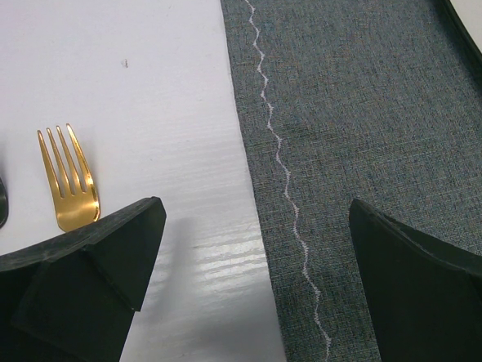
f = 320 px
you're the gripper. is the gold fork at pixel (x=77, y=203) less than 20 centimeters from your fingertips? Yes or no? yes
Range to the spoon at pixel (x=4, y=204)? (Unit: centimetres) 17.6 centimeters
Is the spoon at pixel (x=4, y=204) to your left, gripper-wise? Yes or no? yes
